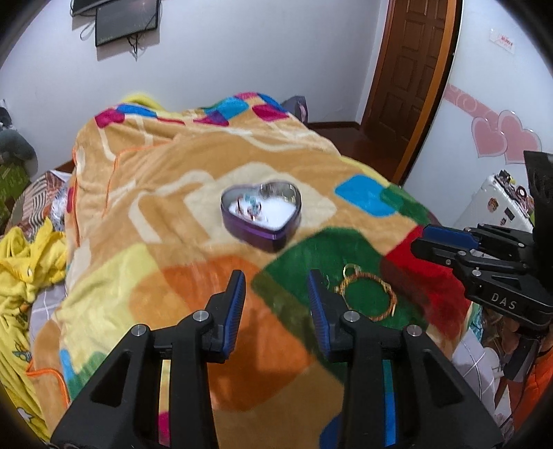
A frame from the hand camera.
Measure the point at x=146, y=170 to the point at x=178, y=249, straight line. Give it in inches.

approximately 9 inches

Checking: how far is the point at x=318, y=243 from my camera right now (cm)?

approximately 24 centimetres

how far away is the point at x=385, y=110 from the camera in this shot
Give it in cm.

approximately 164 centimetres

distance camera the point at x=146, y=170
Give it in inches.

approximately 13 inches

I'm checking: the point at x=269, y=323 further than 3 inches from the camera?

yes

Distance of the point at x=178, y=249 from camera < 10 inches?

yes

